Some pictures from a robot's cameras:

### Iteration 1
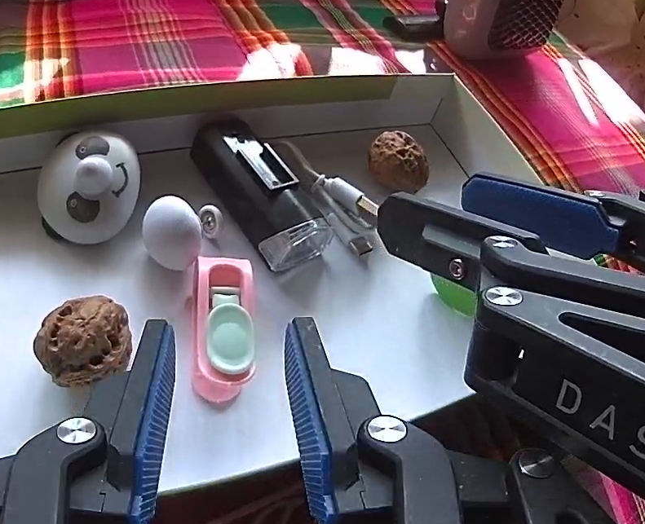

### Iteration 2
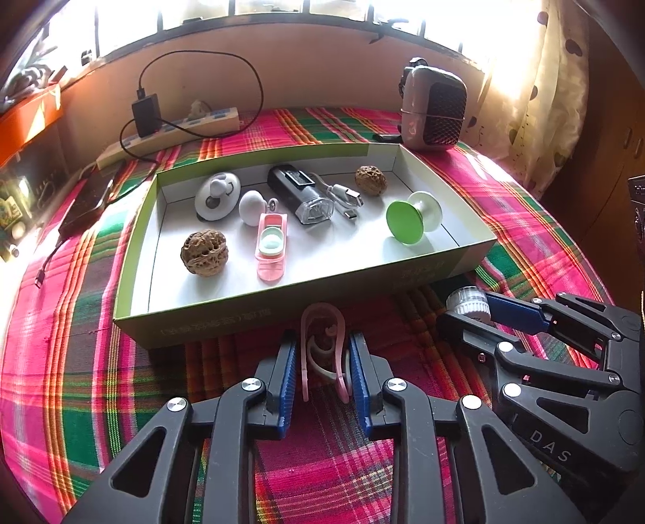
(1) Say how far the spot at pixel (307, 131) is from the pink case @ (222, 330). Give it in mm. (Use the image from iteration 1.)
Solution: roughly 123 millimetres
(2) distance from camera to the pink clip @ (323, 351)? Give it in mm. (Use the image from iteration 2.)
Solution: roughly 117 millimetres
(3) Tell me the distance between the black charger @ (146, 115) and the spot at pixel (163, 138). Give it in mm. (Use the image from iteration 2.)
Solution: roughly 56 millimetres
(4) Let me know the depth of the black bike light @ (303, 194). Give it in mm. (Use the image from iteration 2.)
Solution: roughly 175 millimetres
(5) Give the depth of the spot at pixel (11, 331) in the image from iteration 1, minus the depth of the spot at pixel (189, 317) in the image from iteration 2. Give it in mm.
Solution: 44 millimetres
